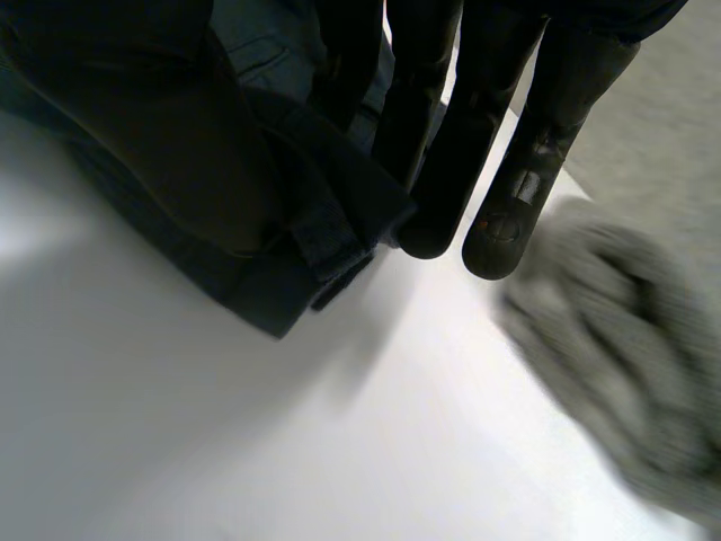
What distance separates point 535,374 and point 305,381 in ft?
0.481

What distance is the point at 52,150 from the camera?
5.57 inches

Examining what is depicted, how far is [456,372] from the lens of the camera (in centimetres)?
20.7

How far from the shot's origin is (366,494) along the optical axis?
5.69 inches

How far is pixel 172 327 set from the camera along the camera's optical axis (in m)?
0.138

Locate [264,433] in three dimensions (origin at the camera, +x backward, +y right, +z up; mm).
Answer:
(-136, -28, -51)

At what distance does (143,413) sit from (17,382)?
0.099 ft

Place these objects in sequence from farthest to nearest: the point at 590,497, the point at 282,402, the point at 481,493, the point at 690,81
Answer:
the point at 690,81 → the point at 590,497 → the point at 481,493 → the point at 282,402

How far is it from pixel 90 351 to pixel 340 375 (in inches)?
3.27

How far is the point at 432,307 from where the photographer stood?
8.75 inches

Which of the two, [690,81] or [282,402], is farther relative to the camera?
[690,81]

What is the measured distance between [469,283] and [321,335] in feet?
0.367

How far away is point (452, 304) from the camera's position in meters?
0.233

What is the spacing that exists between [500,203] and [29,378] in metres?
0.127

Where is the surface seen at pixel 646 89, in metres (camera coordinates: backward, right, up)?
(-0.559, 0.368, 0.226)

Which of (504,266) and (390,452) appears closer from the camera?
(504,266)

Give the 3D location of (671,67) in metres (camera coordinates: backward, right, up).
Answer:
(-0.539, 0.387, 0.245)

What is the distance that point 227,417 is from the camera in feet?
0.434

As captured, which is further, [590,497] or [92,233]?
[590,497]

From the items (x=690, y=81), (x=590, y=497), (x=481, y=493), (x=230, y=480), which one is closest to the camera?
(x=230, y=480)

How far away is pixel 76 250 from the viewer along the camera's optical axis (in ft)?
0.435

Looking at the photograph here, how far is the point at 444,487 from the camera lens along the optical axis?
0.541ft

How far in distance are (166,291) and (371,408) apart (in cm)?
8.4
